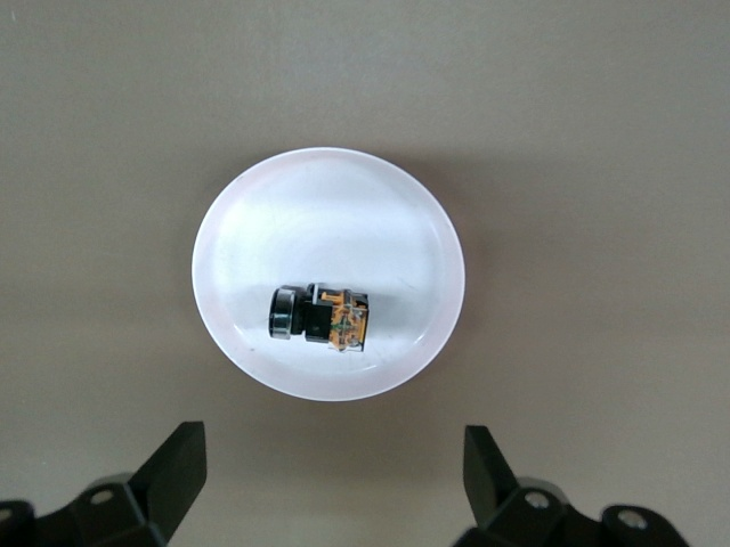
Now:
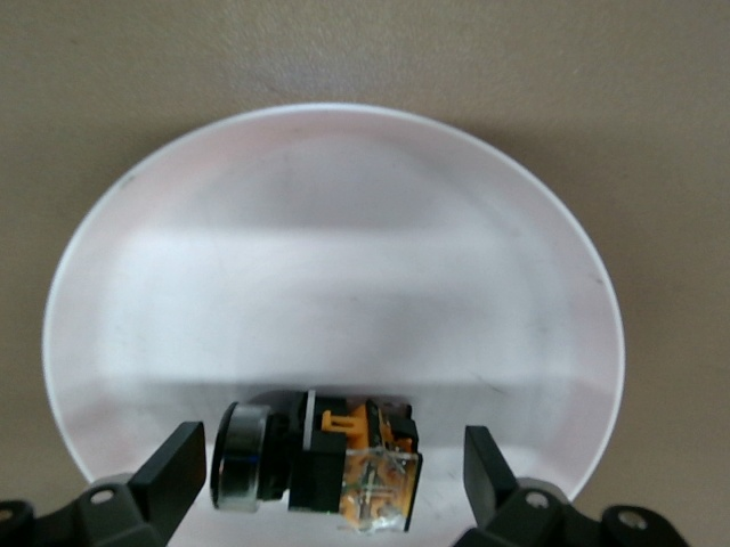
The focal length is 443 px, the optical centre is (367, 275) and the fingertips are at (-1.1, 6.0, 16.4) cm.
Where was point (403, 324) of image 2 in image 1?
[363, 251]
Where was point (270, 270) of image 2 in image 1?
[298, 222]
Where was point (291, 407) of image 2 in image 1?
[307, 289]
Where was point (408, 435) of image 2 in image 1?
[364, 303]
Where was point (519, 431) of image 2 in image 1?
[422, 310]
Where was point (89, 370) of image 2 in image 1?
[207, 273]
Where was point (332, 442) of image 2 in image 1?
[326, 302]
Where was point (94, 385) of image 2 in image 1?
[209, 282]
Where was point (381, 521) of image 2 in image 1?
[350, 345]
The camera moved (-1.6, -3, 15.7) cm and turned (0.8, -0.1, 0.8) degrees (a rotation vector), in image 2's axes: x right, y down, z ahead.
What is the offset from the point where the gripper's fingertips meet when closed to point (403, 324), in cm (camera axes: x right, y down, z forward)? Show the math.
In image 1: (363, 251)
Lens distortion: small
Corrected for the turn = (363, 251) rotated by (-0.8, 0.1, -0.8) degrees = (363, 257)
Parallax in y = 257 - 324 = -67 px
Pixels from centre = 257 - 275 = -18 px
Depth = (focal length · move down - pixels from centre · move ahead) / parallax = (443 · (-3) - (-18) · 15.7) / (-67) = (-1329 - (-282.6)) / (-67) = -1046.4 / (-67) = 15.6 cm
Right of the camera = (x - centre x) · depth / focal length = (403 - 367) · 15.6 / 443 = 1.3 cm
Down from the camera = (y - centre y) · depth / focal length = (324 - 275) · 15.6 / 443 = 1.7 cm
From the fingertips = (right, down, depth) - fingertips = (1.3, 1.7, 15.6) - (-1.1, 6.0, 16.4) = (2.4, -4.3, -0.8) cm
If I closed now, would that point be between the fingertips? no
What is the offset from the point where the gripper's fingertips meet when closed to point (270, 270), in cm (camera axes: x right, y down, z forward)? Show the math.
In image 1: (298, 222)
Lens distortion: small
Corrected for the turn = (298, 222) rotated by (-0.8, 0.1, -0.8) degrees = (298, 229)
Parallax in y = 229 - 270 = -41 px
Pixels from centre = 229 - 275 = -46 px
Depth = (focal length · move down - pixels from centre · move ahead) / parallax = (443 · (-3) - (-46) · 15.7) / (-41) = (-1329 - (-722.2)) / (-41) = -606.8 / (-41) = 14.8 cm
Right of the camera = (x - centre x) · depth / focal length = (270 - 367) · 14.8 / 443 = -3.2 cm
Down from the camera = (y - centre y) · depth / focal length = (270 - 275) · 14.8 / 443 = -0.2 cm
From the fingertips = (right, down, depth) - fingertips = (-3.2, -0.2, 14.8) - (-1.1, 6.0, 16.4) = (-2.1, -6.2, -1.6) cm
If I closed now, would that point be between the fingertips? no
